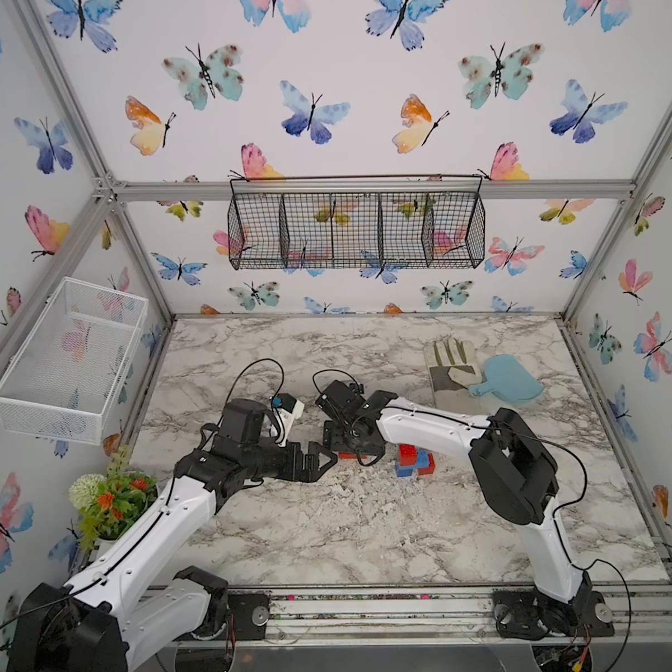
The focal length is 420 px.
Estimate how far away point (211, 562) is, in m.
0.816
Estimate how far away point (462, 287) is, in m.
1.200
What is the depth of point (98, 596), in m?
0.418
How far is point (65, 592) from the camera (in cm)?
41.4
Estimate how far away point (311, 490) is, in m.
0.907
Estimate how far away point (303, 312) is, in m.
1.268
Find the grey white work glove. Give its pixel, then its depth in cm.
(460, 358), 112.3 cm
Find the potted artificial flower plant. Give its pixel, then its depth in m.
(108, 504), 0.691 m
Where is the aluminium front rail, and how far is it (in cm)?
(409, 614), 76.4 cm
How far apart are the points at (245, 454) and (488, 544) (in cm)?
52.2
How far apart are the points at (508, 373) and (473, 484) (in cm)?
33.4
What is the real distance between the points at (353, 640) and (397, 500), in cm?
26.4
